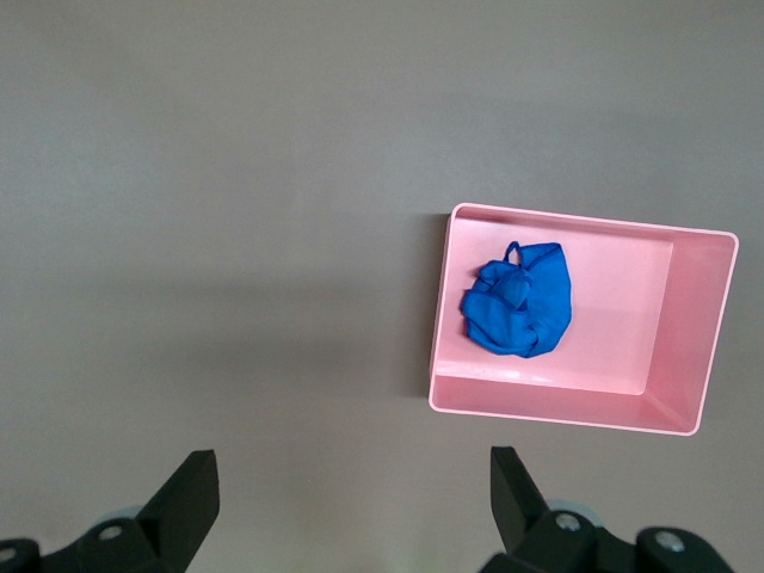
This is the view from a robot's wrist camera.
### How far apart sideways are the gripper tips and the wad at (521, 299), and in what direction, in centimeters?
18.3 cm right

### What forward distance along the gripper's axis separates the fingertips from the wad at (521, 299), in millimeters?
408 mm

